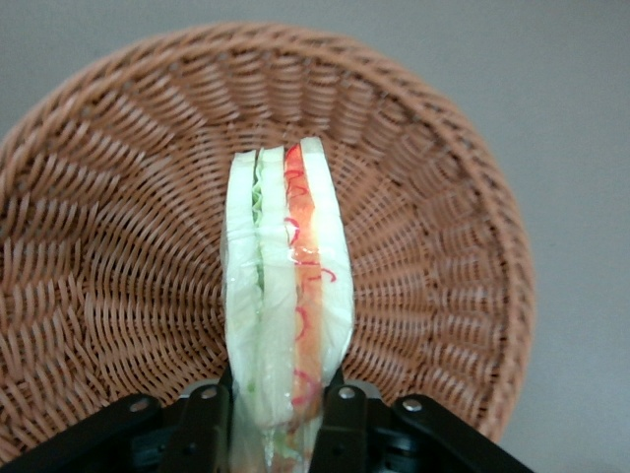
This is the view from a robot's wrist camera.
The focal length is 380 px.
1. Range to the point at [303, 245]? Use cm. Roughly is fine. Return JSON.
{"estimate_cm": 15}
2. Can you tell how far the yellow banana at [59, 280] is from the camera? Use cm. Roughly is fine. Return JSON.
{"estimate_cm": null}
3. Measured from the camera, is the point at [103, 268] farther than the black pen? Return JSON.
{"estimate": null}
4. Give the pixel coordinates of the basket. Return JSON.
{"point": [108, 257]}
